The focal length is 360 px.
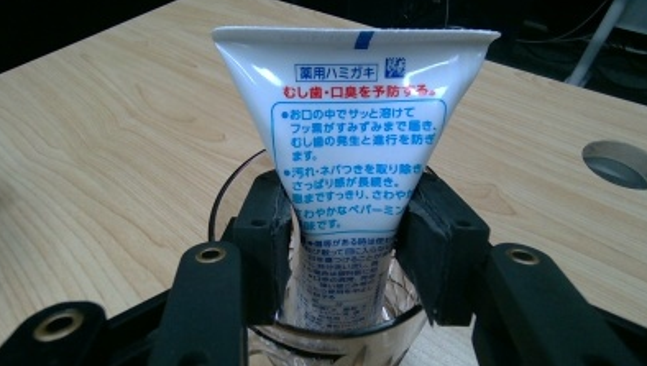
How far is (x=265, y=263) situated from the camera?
0.237ft

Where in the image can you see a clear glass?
(234, 189)

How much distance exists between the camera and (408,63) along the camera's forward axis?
7.9cm

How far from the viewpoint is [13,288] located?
21.0 cm

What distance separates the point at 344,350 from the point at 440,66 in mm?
67

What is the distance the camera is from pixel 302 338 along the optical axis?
0.076 meters

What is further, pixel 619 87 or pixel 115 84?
pixel 619 87

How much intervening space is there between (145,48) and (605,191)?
45.9 cm

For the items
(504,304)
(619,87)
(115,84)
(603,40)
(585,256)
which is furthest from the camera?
(619,87)

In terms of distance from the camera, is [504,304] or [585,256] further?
[585,256]

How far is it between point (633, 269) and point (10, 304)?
35.8cm

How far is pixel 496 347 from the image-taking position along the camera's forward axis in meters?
0.064

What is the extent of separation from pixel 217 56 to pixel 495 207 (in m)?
0.314

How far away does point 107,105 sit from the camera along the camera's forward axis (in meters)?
0.332

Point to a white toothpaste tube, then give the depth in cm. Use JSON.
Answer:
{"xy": [355, 112], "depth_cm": 8.0}

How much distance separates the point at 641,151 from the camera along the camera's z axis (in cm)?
26.7

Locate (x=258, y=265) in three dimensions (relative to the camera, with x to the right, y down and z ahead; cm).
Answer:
(-1.3, 1.7, 7.2)

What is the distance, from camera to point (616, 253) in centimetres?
21.0

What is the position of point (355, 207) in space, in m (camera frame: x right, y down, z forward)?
(0.008, 0.006, 0.085)
